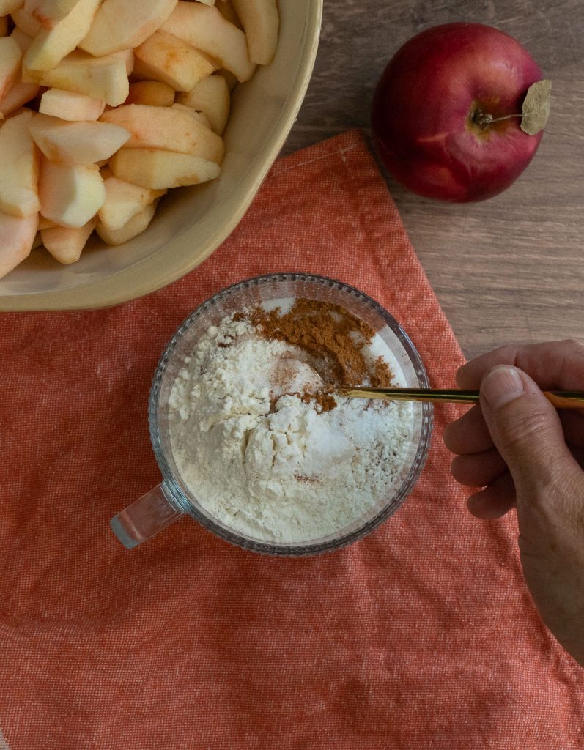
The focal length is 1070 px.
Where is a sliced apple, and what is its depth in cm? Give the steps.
Location: (165, 130)
Edge pixels: (104, 112), (223, 148)
Apparent size = √((223 - 104)² + (148 - 112)²) = 124 px
True size ≈ 4.4 cm
Depth = focal length · true size / apparent size = 1070 · 4.4 / 124 = 38.0 cm
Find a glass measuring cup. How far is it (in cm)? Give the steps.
Location: (174, 362)
Edge pixels: (117, 535), (392, 318)
Apparent size = √((392 - 117)² + (535 - 318)²) = 350 px
True size ≈ 14.9 cm
Depth = focal length · true size / apparent size = 1070 · 14.9 / 350 = 45.6 cm
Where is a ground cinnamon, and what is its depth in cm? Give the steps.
Location: (325, 345)
Edge pixels: (257, 306), (388, 387)
Apparent size = √((388 - 257)² + (387 - 306)²) = 154 px
True size ≈ 6.5 cm
Depth = focal length · true size / apparent size = 1070 · 6.5 / 154 = 45.2 cm
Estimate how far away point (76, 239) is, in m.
0.390
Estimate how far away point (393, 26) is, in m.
0.477
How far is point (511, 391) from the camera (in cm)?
39.9
